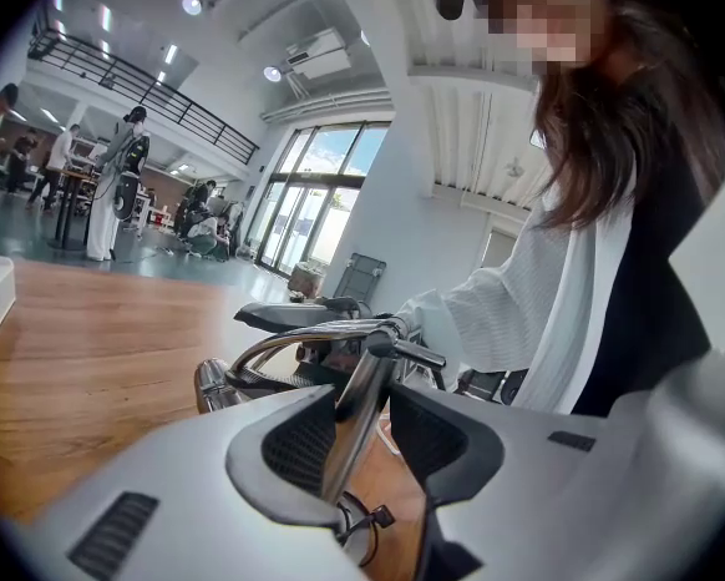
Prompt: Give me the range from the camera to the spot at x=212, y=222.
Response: 2.83 m, roughly.

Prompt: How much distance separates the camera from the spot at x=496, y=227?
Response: I'd say 2.69 m.

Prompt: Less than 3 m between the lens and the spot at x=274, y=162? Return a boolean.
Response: false

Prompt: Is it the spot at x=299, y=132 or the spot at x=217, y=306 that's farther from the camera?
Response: My answer is the spot at x=299, y=132.

